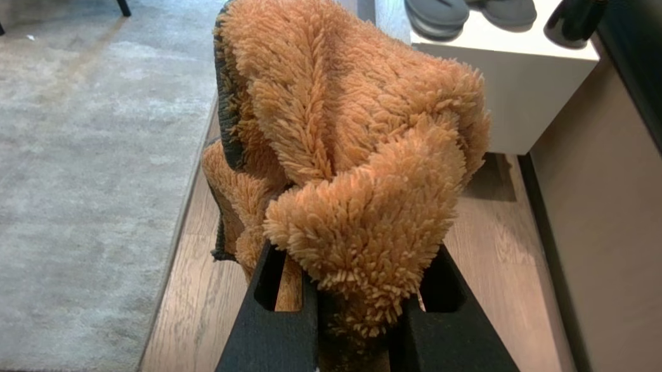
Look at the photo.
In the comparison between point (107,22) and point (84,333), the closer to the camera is point (84,333).
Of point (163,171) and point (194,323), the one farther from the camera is point (163,171).
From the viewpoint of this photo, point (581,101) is 976 mm away.
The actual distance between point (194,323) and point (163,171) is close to 425 mm.
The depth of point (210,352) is 822 mm.
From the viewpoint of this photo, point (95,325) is 811 mm away.
